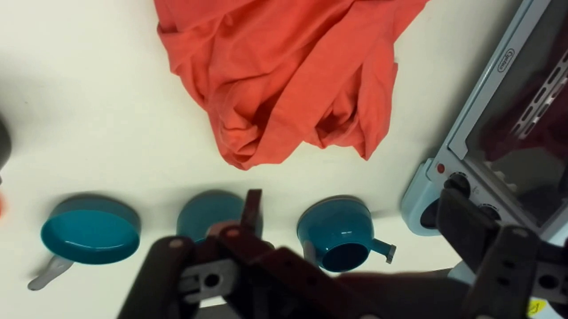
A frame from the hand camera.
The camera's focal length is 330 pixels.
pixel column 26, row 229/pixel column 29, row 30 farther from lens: Pixel column 26, row 229.
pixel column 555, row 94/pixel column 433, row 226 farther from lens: Pixel column 433, row 226.
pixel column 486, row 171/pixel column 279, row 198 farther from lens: Pixel column 279, row 198.
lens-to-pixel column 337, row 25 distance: 287 mm.
